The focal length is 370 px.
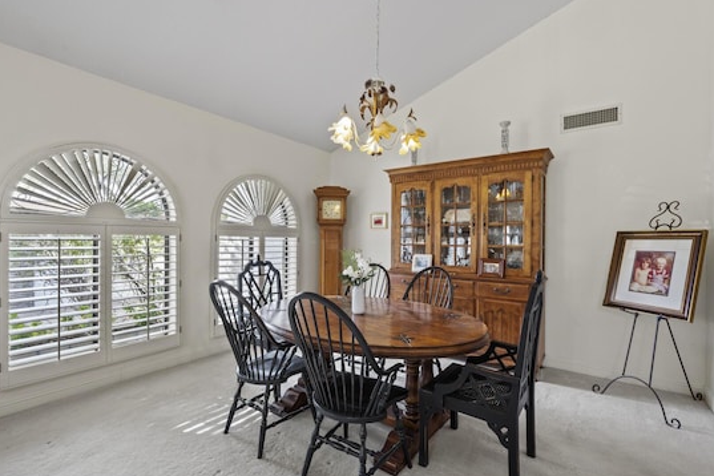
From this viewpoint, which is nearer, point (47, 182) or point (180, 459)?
point (180, 459)

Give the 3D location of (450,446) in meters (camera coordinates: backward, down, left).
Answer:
(-2.30, 1.32, -0.59)

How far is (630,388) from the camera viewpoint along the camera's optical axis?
3.21 meters

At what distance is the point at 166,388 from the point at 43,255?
1418 mm

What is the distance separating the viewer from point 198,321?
3879mm

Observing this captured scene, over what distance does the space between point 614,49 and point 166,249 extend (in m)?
4.68

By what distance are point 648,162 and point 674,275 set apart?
106cm

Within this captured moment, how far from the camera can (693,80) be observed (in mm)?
3143

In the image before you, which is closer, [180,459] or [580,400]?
[180,459]

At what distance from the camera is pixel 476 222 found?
12.5ft

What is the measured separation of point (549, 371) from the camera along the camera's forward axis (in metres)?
3.62

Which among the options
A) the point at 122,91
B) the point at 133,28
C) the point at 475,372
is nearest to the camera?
the point at 475,372

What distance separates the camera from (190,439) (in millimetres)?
2350

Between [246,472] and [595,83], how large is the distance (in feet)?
14.2

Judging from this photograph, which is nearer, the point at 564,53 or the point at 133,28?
the point at 133,28

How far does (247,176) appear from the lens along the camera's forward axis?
433 centimetres

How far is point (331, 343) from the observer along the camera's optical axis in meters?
1.90

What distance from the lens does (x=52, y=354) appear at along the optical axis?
2.84 m

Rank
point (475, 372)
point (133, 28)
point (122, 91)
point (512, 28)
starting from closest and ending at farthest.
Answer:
point (475, 372)
point (133, 28)
point (122, 91)
point (512, 28)

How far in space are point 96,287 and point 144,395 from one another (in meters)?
0.99

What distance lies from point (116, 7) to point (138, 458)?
295 cm

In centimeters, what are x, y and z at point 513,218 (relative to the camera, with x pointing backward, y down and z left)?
(-366, -19, -156)

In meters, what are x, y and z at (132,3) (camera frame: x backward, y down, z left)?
(-2.58, -1.62, 1.55)
